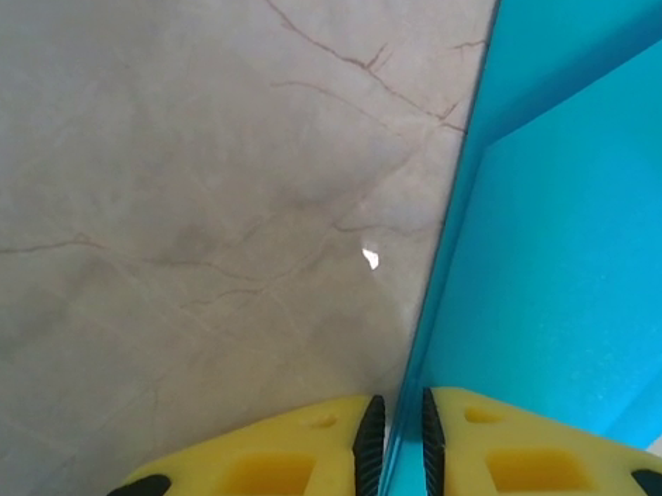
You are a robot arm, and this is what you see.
What lateral offset separates the paper located at (626, 190) from the gripper's fingertips in m? A rough figure will do.
Right: 0.04 m
In the gripper's own coordinates, how far up or down is the paper located at (626, 190) from its approach axis in m? A rough figure will do.
Up: 0.03 m
Where along the depth axis is the paper located at (626, 190), counting from the camera in m? A rough figure will do.
0.10 m
